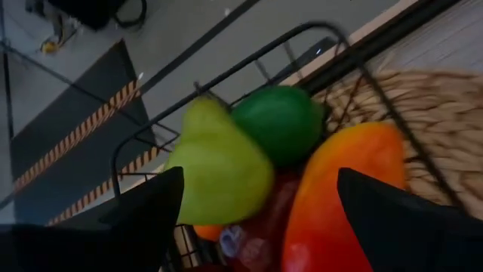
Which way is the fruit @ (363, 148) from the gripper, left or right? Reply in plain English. Right for the fruit @ (363, 148).
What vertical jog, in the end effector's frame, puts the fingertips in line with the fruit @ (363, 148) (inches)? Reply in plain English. Estimate: 0.2 inches up.
